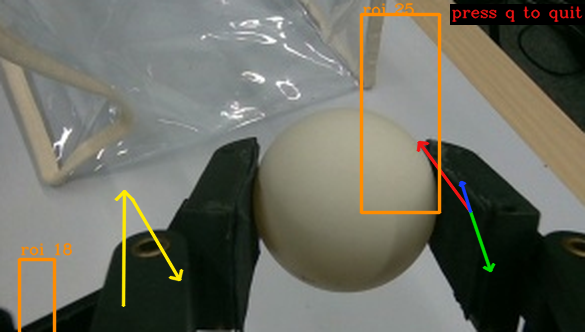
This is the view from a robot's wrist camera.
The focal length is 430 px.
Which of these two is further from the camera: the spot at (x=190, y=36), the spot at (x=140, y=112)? the spot at (x=190, y=36)
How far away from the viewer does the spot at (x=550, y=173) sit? 0.338 meters
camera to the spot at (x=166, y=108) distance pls 0.309 meters
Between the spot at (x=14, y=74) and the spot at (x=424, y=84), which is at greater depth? the spot at (x=424, y=84)
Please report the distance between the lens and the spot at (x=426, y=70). 0.378 meters
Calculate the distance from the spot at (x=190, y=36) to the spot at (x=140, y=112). 0.085 meters
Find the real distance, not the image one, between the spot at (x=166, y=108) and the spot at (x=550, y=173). 0.301 meters
